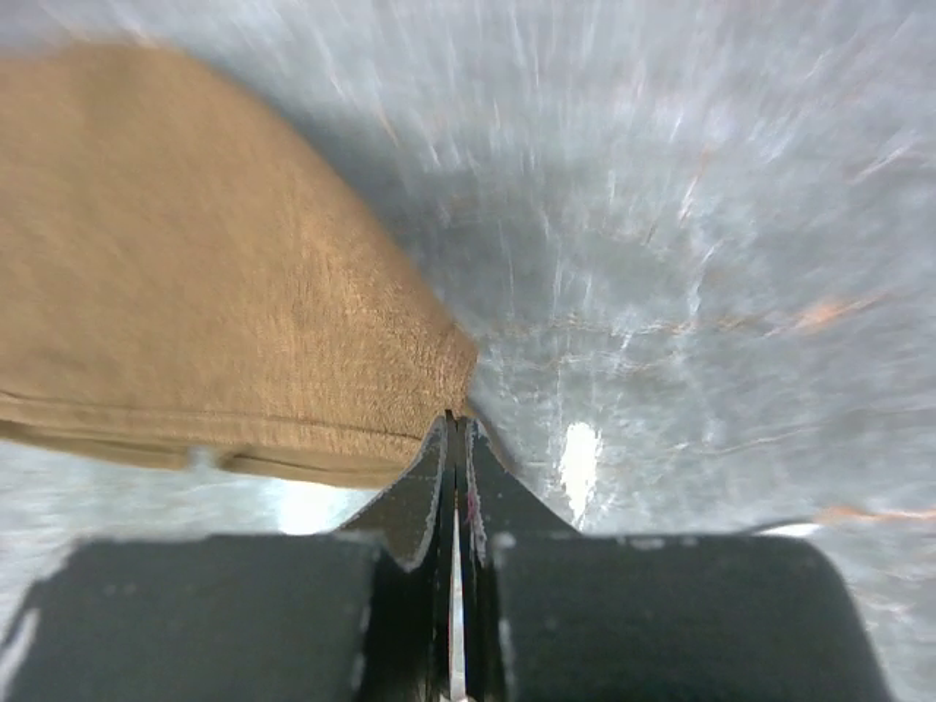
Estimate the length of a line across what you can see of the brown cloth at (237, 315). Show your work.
True span ~ 20.2 cm
Endpoints: (237, 87), (237, 470)
Span in pixels = 470 - 87 = 383 px
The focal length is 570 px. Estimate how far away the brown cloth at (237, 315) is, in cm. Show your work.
Depth = focal length * true span / span in pixels = 570 * 20.2 / 383 = 30.1 cm
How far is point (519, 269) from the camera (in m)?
0.301
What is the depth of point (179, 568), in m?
0.033
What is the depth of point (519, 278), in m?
0.301
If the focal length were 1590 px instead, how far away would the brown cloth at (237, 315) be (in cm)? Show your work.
Depth = focal length * true span / span in pixels = 1590 * 20.2 / 383 = 83.9 cm
